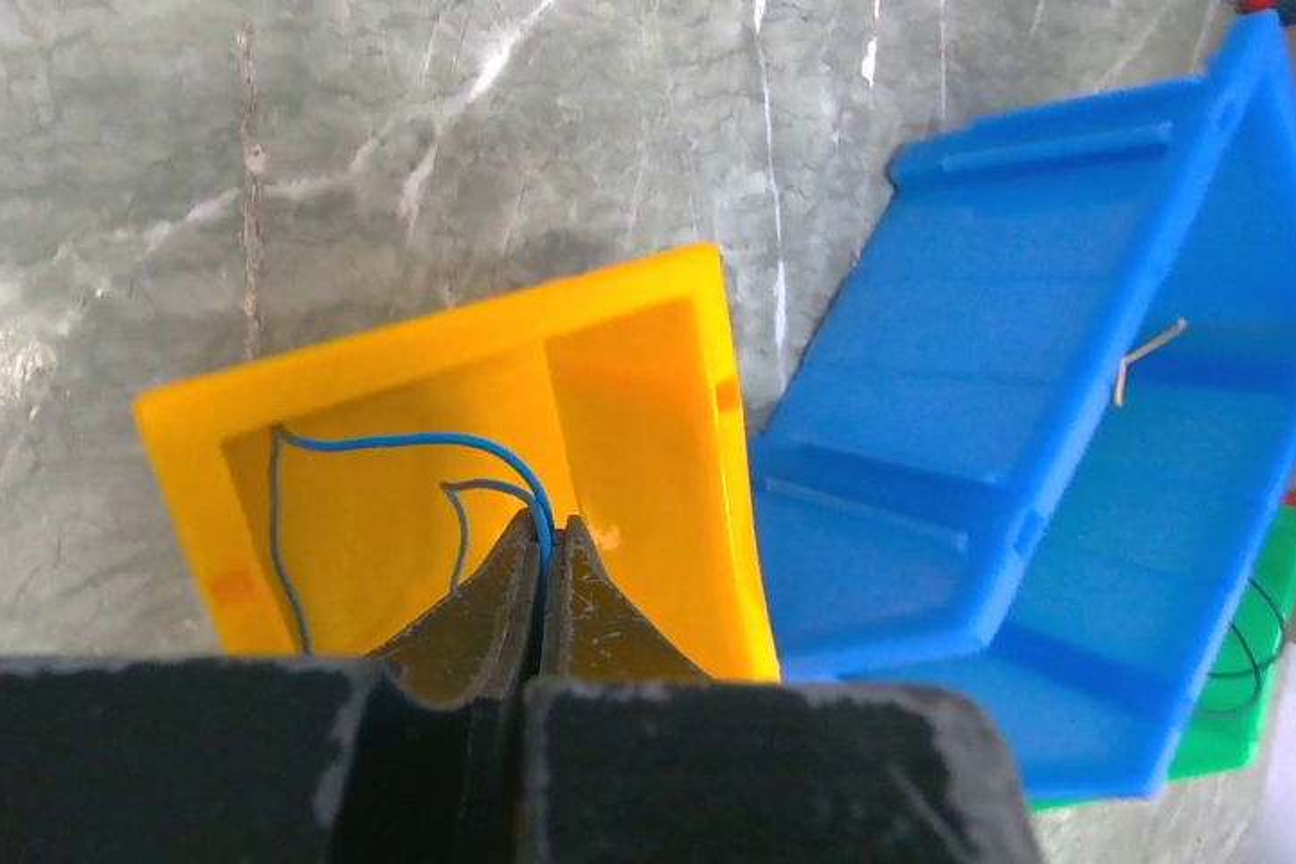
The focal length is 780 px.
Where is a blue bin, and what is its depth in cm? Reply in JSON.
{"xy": [1016, 526], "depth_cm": 19.3}
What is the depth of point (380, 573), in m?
0.223
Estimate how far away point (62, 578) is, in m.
0.184
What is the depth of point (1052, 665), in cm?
30.0
